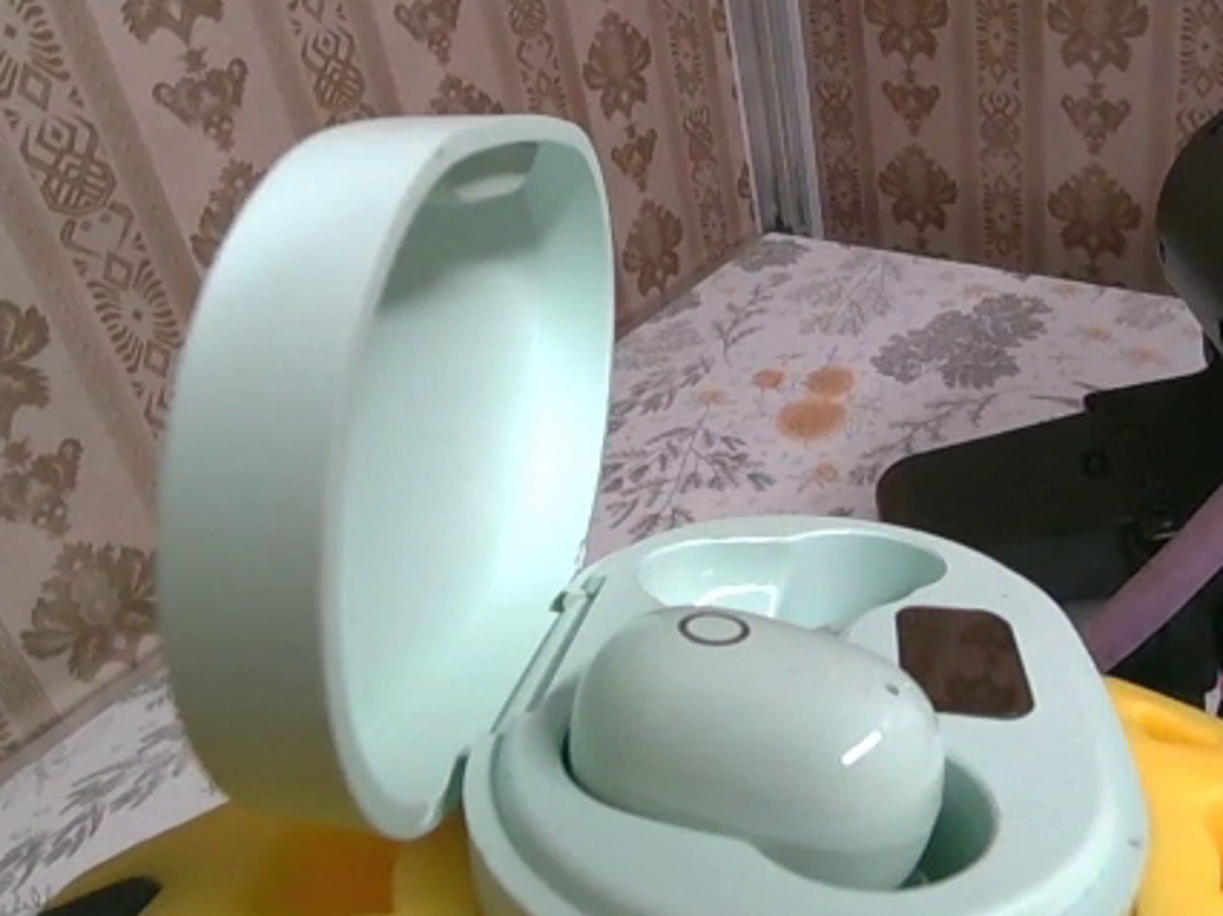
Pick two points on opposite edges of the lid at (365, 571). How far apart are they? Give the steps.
Physical size ≈ 3.5 cm
Opposite edges: (328, 821), (433, 119)
Size in the image = √((433 − 328)² + (821 − 119)²) = 710 px
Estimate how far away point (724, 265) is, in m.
0.86
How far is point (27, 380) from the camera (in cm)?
49.1
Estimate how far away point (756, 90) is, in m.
0.88
